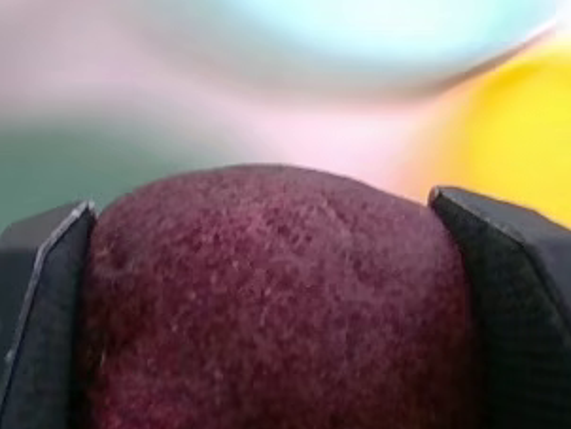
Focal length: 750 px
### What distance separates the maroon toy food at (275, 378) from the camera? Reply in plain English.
Roughly 7.5 cm.

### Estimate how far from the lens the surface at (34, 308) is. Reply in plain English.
The surface at (34, 308) sits about 7.0 cm away.

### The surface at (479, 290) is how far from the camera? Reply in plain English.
About 8.9 cm.

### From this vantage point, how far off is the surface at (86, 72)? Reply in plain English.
Around 24.3 cm.

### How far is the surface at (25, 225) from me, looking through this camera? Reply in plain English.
Estimated at 8.5 cm.

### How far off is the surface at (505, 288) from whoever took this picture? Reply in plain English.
8.3 cm.

